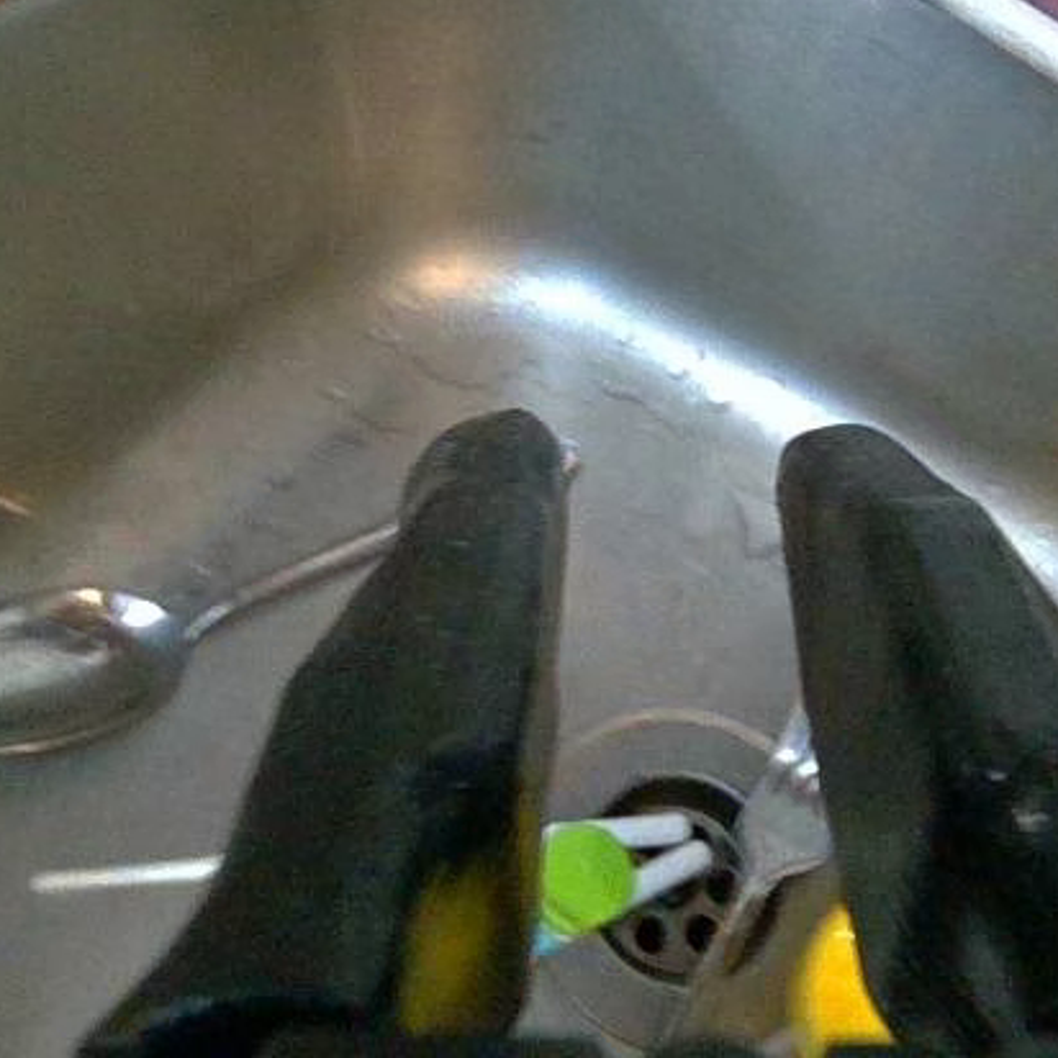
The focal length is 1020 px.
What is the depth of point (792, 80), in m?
0.253
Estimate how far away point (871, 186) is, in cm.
25.8
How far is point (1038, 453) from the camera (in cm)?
28.1
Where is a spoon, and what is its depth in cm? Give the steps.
Position in the image: (62, 658)
Opposite edges: (127, 592), (151, 713)
Span in the image = √((151 - 127)² + (713 - 592)²) = 123 px
Real span ≈ 3.3 cm
Distance from the camera = focal length × real span / span in the image = 1020 × 3.3 / 123 = 27.4 cm
